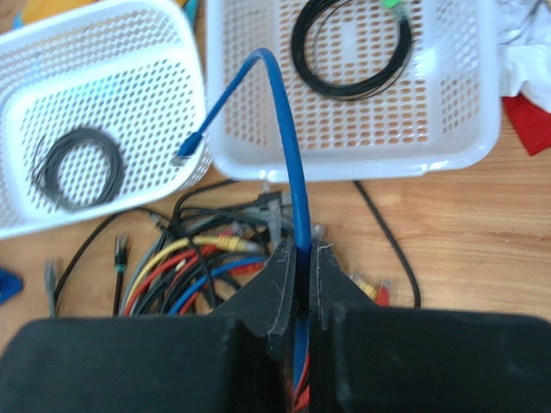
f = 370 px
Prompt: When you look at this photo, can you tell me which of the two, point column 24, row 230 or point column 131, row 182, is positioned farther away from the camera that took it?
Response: point column 131, row 182

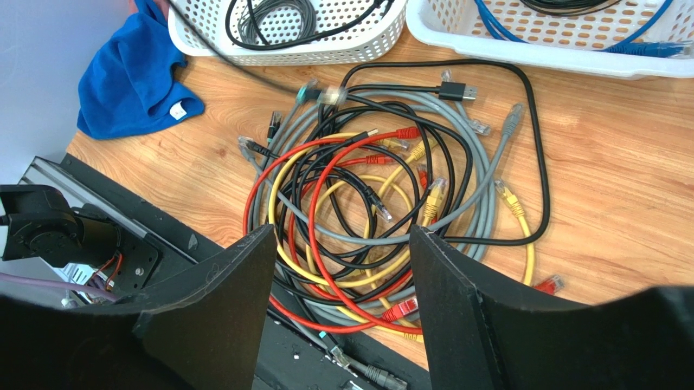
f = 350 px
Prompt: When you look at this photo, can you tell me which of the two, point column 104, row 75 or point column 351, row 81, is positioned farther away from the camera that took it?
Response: point column 104, row 75

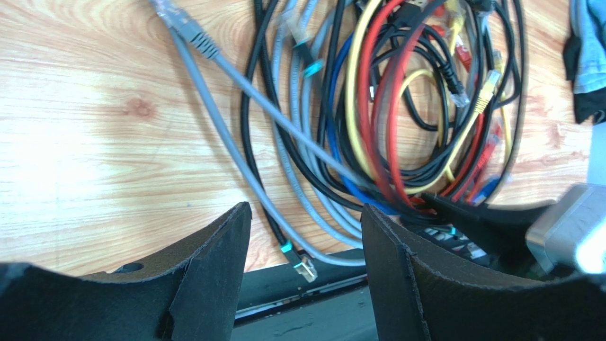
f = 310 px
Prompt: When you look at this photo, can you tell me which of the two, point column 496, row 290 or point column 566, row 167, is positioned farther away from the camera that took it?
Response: point column 566, row 167

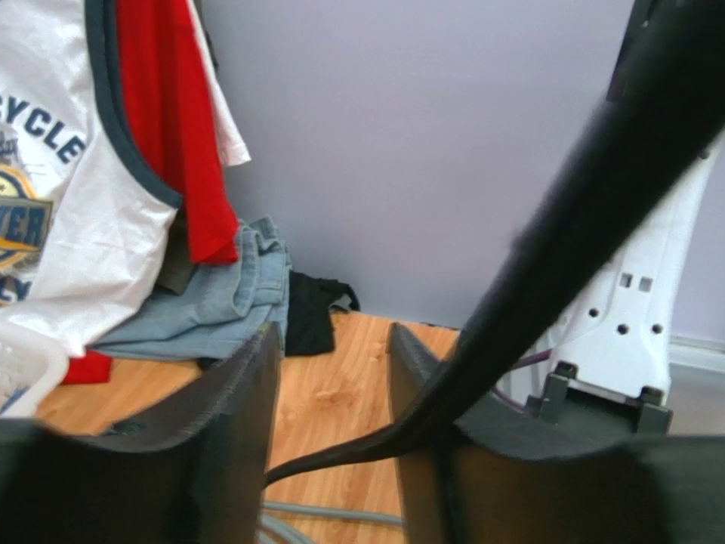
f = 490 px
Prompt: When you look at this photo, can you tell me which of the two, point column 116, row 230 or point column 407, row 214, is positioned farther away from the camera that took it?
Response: point column 407, row 214

